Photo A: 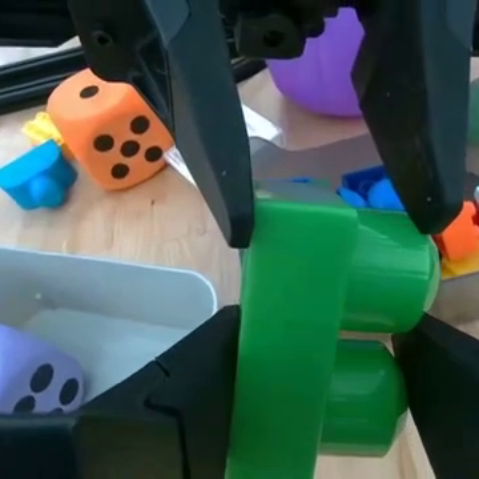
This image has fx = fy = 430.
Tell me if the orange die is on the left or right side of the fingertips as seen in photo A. left
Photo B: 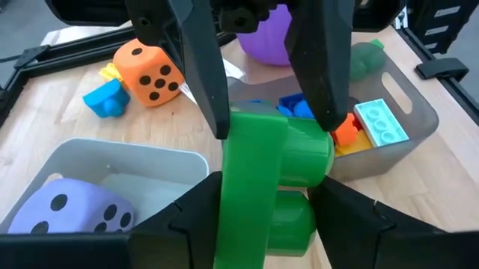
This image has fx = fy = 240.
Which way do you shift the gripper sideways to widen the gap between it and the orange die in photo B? right
